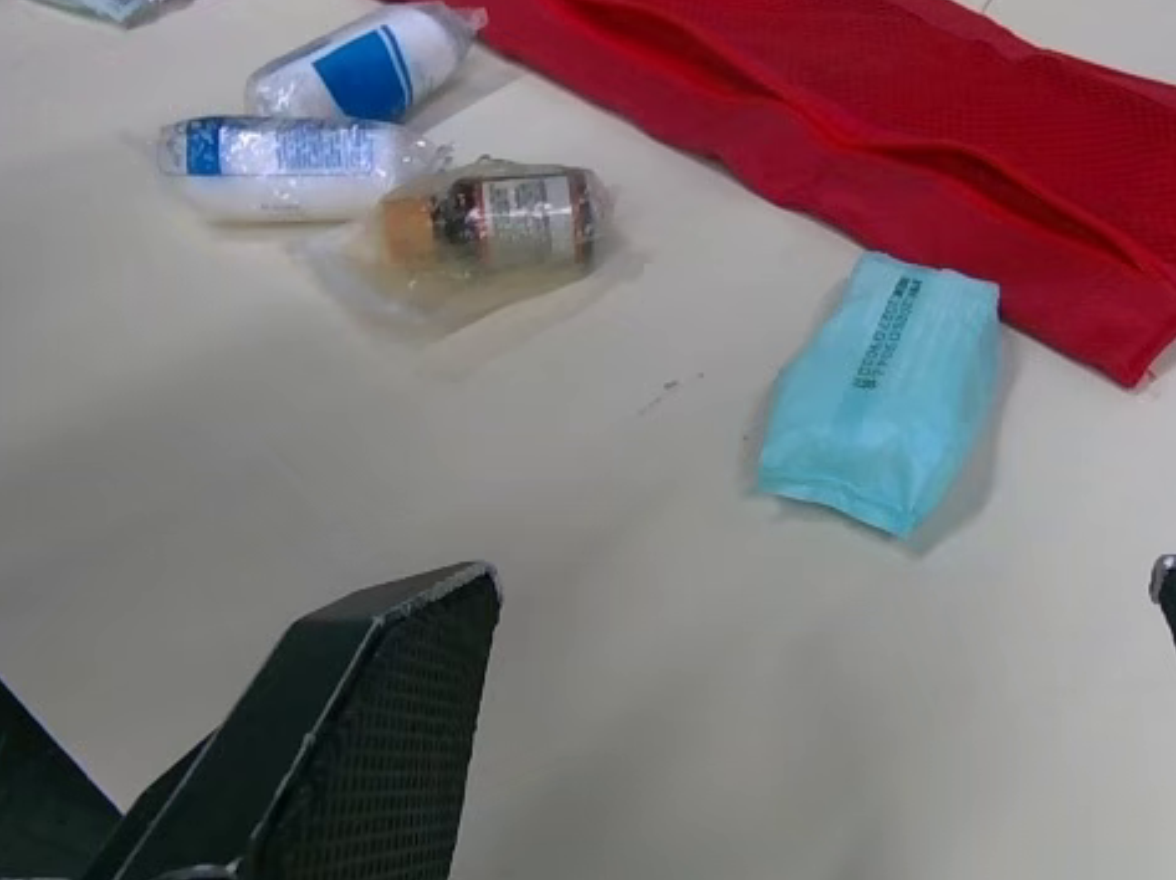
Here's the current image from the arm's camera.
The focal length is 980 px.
Which side should I shove the blue label seen at (361, 70) from, right or left, so it slides out of the frame across the closer side edge? Answer: Right
Is a small leftward camera yaw a good way to centre the blue label seen at (361, 70)? Answer: Yes
